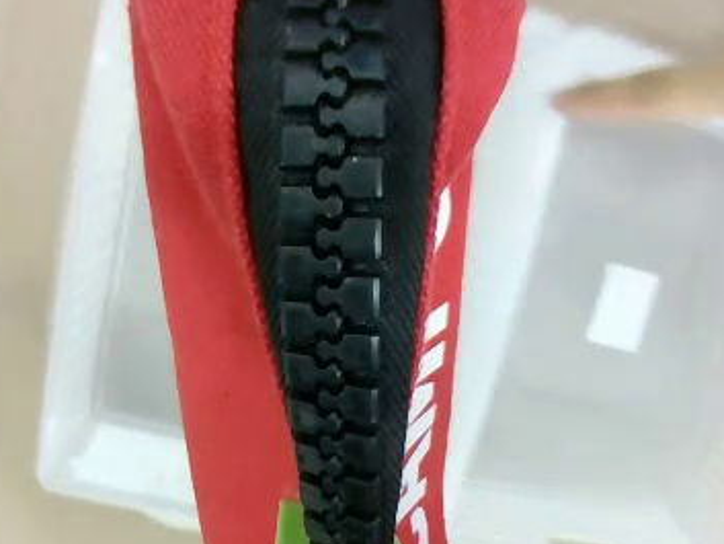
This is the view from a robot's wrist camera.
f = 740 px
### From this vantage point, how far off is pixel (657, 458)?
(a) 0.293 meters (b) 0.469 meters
(b) 0.469 meters

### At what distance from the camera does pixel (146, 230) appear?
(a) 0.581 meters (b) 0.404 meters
(b) 0.404 meters

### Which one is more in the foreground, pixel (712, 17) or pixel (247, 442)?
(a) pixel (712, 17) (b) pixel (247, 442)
(b) pixel (247, 442)

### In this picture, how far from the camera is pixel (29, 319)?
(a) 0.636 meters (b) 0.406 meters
(b) 0.406 meters

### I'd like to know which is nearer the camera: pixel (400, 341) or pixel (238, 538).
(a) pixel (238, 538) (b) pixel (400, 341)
(b) pixel (400, 341)

